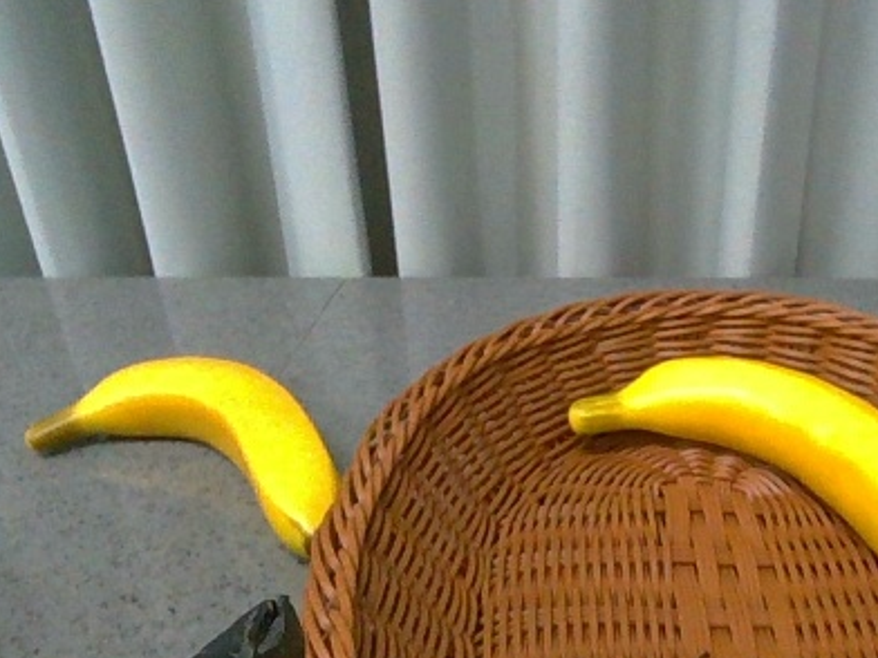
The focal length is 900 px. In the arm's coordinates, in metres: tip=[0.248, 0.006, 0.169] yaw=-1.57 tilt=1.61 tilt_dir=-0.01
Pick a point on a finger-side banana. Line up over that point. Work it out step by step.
Finger-side banana: at (789, 417)
Spot straight below the gripper: below the picture
Offset right in the picture ≈ 0.081 m
Offset up in the picture ≈ 0.245 m
Picture right, in the arm's axes = (cos(yaw), sin(yaw)) = (cos(-1.57), sin(-1.57)) = (0.001, -1.000)
Picture up, in the arm's axes = (-sin(yaw), cos(yaw)) = (1.000, 0.001)
Move = offset right × picture right + offset up × picture up = 0.081 × (0.001, -1.000) + 0.245 × (1.000, 0.001) = (0.245, -0.081) m
New position = tip + move = (0.248, 0.006) + (0.245, -0.081) = (0.493, -0.075) m
Length of the move = √(0.245² + (-0.081)²) = 0.258 m
Lined up before the move (within 0.02 m)? 0.258 ≥ 0.02, so no
